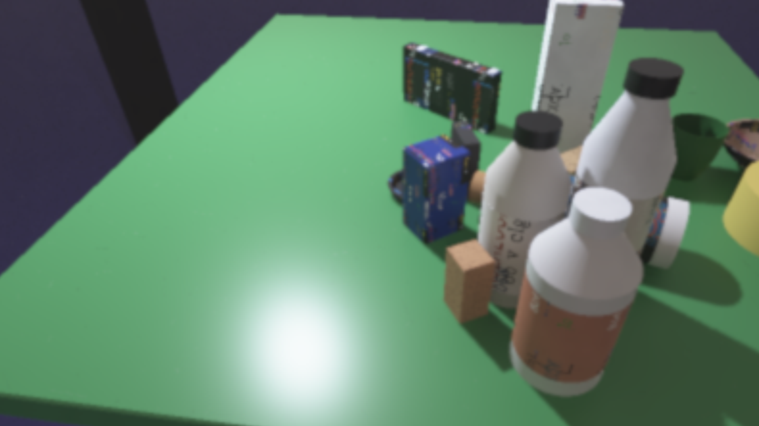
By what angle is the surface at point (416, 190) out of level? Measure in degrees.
about 90 deg
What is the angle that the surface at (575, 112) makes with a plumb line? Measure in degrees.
about 0 deg
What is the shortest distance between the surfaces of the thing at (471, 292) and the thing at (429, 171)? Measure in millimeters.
about 66mm
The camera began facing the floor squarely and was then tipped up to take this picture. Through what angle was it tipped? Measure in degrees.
about 53 deg
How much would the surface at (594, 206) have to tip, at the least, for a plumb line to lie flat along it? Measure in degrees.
about 89 deg
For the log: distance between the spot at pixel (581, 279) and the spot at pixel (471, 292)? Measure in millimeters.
about 103mm
